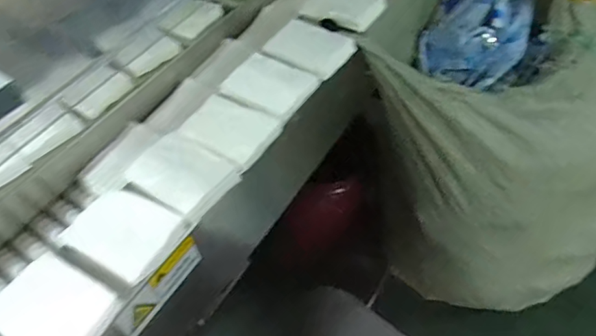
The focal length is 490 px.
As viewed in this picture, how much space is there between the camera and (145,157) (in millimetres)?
521

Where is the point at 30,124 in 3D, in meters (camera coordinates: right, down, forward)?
(-0.302, -0.049, 0.541)

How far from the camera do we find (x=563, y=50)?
0.844 metres

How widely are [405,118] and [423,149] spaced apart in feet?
0.261

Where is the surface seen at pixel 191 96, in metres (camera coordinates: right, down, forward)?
(-0.141, -0.095, 0.642)

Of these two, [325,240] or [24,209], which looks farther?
[325,240]

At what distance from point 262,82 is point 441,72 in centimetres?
47.4

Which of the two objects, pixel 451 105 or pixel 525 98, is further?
pixel 525 98

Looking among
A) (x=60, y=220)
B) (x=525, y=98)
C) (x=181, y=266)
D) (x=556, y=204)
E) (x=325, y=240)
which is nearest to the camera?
(x=181, y=266)

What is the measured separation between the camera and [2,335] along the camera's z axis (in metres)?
0.404

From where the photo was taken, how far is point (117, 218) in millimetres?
473

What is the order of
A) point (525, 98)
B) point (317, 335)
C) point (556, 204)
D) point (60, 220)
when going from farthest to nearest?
point (556, 204)
point (525, 98)
point (317, 335)
point (60, 220)

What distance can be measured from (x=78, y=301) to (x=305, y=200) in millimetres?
879

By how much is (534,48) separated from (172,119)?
74.4 centimetres

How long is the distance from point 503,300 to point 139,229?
968 millimetres

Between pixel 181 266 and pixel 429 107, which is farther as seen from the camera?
pixel 429 107

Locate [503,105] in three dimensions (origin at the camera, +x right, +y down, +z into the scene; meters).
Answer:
(0.320, -0.098, 0.766)

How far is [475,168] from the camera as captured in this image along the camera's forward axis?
0.803m

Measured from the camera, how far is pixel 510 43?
0.893 metres

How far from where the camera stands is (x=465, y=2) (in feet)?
3.030

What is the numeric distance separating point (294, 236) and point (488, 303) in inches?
20.80

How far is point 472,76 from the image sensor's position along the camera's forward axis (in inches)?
35.41

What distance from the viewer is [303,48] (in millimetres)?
621
